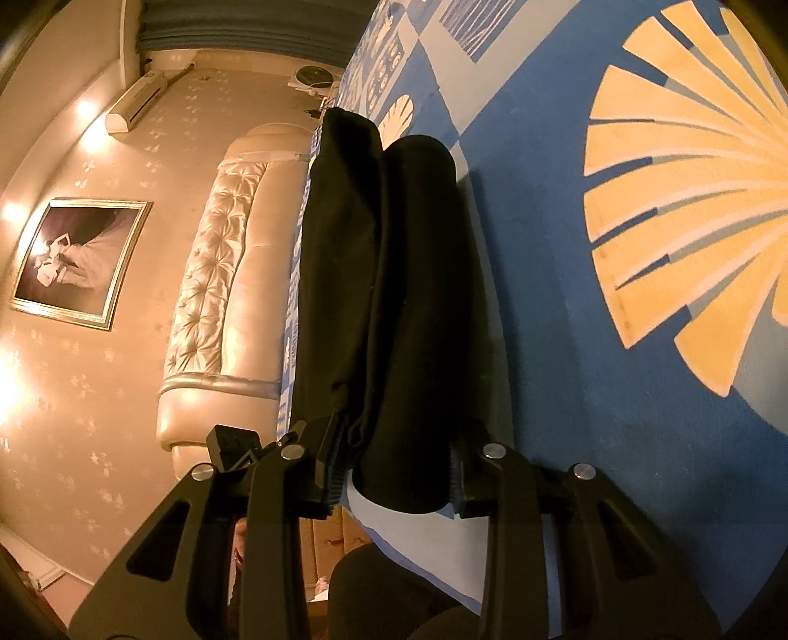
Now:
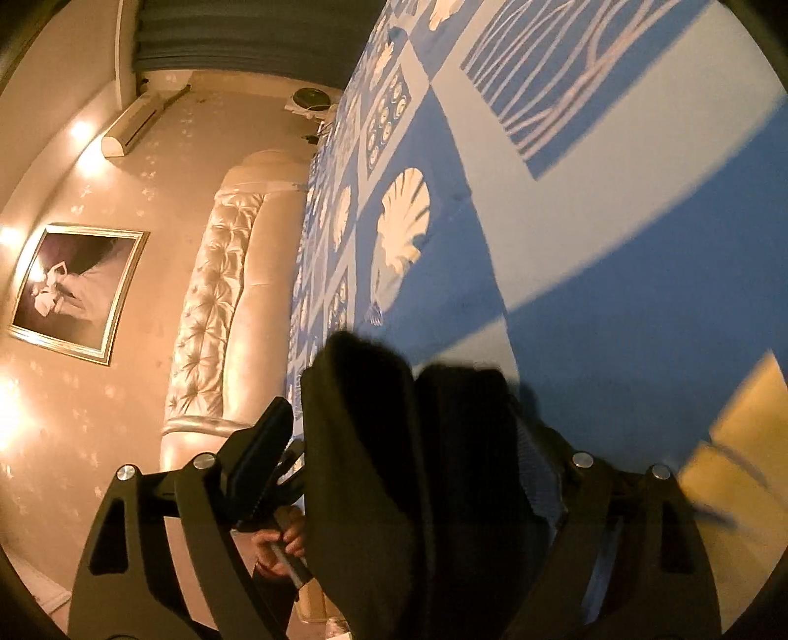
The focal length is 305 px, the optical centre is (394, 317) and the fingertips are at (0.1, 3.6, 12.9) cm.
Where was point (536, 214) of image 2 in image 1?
[475, 80]
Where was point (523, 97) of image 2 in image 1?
[473, 26]
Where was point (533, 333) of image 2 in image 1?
[474, 137]
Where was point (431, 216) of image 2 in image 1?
[414, 115]
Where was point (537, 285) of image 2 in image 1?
[476, 113]
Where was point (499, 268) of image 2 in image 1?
[455, 117]
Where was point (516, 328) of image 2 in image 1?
[465, 140]
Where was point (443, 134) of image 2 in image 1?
[425, 66]
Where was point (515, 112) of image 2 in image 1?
[468, 35]
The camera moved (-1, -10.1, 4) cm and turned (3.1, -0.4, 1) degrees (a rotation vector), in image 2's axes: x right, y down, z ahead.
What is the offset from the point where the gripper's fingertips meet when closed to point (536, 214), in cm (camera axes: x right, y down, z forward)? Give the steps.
Same point in image 1: (475, 80)
Lens distortion: too large to triangulate
Estimated depth ≈ 11.3 cm
Right of the camera ≈ 6.0 cm
Down from the camera ≈ -4.3 cm
Offset = (right, down, depth) - fingertips = (6.0, -4.3, 11.3) - (0.1, 3.6, 12.9) = (5.9, -7.9, -1.6) cm
Between the fingers? no
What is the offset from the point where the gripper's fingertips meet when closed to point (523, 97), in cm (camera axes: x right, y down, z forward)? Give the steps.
Same point in image 1: (473, 26)
Lens distortion: too large to triangulate
Estimated depth ≈ 11.7 cm
Right of the camera ≈ 6.7 cm
Down from the camera ≈ -11.5 cm
Offset = (right, down, depth) - fingertips = (6.7, -11.5, 11.7) - (0.1, 3.6, 12.9) = (6.6, -15.1, -1.2) cm
Between the fingers? no
